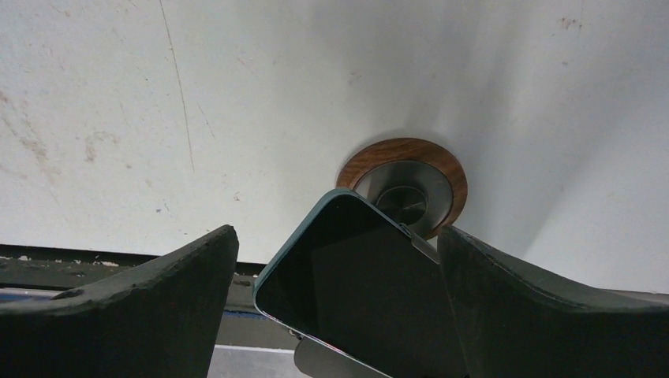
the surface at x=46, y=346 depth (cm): 5
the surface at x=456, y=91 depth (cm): 20
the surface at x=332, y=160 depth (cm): 24
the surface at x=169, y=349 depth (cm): 9
